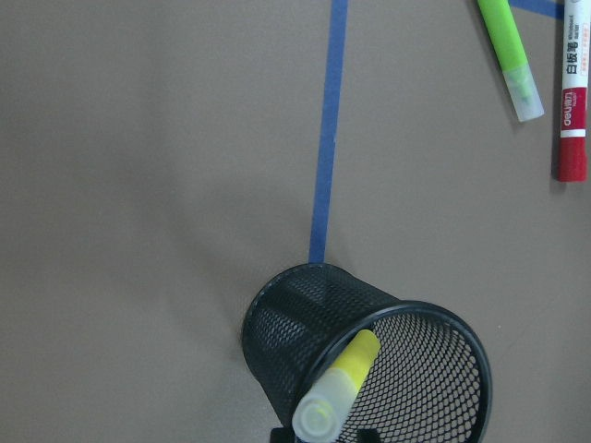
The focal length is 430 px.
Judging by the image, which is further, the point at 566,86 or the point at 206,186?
the point at 566,86

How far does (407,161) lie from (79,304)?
0.20m

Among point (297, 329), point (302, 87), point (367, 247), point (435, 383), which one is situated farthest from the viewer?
point (367, 247)

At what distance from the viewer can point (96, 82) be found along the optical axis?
20.6cm

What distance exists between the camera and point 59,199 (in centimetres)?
20.6

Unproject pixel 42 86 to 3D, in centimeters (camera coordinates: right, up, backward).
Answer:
(-11.8, 6.4, -19.9)

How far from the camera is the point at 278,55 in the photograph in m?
0.23

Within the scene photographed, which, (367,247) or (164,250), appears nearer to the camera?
(164,250)

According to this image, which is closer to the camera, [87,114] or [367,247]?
[87,114]

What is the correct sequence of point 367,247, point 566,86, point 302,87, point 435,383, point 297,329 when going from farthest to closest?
point 566,86, point 367,247, point 302,87, point 435,383, point 297,329

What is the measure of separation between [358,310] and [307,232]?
8.4cm

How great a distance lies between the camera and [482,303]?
29.5 centimetres

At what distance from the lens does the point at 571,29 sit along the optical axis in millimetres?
286

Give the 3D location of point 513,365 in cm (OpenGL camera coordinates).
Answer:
(15.9, -10.4, -31.0)

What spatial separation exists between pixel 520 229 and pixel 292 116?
18.2cm

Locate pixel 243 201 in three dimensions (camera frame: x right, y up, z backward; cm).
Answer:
(-2.9, 1.2, -23.5)

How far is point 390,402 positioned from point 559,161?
21.0 centimetres

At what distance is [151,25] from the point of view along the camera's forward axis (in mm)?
211

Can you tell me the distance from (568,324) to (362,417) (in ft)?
0.65

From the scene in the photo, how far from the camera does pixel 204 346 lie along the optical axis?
23.7 cm

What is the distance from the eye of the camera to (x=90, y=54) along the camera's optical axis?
20.4 centimetres

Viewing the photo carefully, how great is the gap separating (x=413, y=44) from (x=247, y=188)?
0.439ft

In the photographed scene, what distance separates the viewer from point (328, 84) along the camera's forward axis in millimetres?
243
